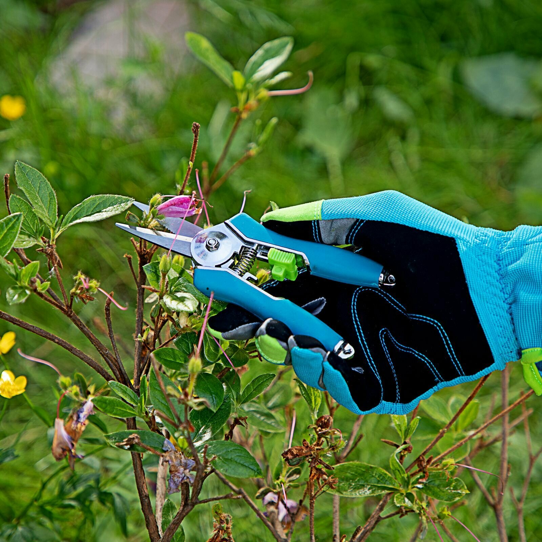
Depth of the pointed green leaf at x=96, y=209 from the viewer (cm)? -> 49.1 cm.
distance from camera to the blue rubberized handle at x=316, y=255 (cm)? -> 53.3 cm.
i need the depth for the metal blade at x=161, y=238
In cm, please. -> 51.1 cm.
Where along the depth axis is the green safety latch, counting from the camera (cm)? -> 52.1 cm.
From the camera, how far is the pruning shears (cm)? -> 52.2 cm.
How much distance lies between the metal blade at x=161, y=238 and the blue rubberized handle at x=316, y=255, point to point (cm)? -> 9.3 cm.
Compute the depth of the spot at x=241, y=407 in camera coordinates. In cm, please. -> 52.0 cm.
